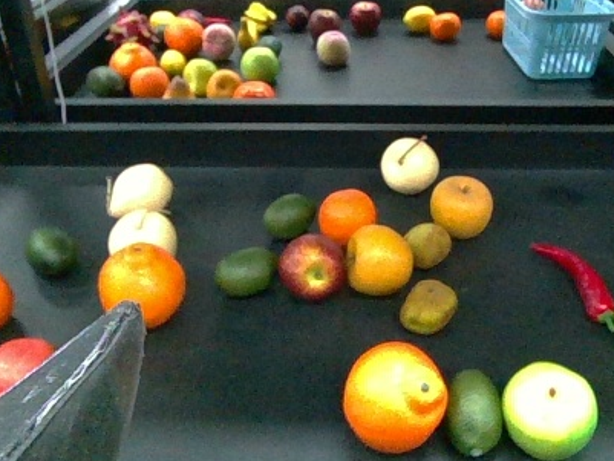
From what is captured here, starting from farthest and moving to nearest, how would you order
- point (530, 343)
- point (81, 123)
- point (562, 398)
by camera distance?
point (81, 123), point (530, 343), point (562, 398)

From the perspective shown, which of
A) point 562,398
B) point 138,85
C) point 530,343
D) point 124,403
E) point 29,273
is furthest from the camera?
point 138,85

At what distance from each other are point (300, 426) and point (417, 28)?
1.266m

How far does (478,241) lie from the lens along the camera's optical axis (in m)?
0.824

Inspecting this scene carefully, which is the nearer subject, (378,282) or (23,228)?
(378,282)

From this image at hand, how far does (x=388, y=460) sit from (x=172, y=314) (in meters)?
0.304

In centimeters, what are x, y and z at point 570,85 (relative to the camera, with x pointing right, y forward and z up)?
(57.4, 128.1, 31.6)

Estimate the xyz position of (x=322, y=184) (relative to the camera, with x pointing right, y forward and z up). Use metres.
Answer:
(0.025, 0.956, 0.073)

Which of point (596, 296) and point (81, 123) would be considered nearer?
point (596, 296)

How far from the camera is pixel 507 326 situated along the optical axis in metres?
0.693

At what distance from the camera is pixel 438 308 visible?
0.669 m

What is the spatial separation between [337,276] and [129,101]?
581mm

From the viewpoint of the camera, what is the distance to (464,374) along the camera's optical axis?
0.590m

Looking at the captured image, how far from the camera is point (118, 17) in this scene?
153.2 centimetres

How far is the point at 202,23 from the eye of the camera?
1588 mm

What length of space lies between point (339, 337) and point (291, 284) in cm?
8.3

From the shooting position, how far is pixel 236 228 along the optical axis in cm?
86.8

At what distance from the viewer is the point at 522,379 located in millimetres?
569

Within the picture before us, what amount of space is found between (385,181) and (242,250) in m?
0.303

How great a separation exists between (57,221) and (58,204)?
43 millimetres

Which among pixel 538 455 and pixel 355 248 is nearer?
pixel 538 455

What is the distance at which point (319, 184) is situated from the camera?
3.137ft

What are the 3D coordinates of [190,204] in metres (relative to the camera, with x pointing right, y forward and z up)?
(-0.173, 0.920, 0.040)
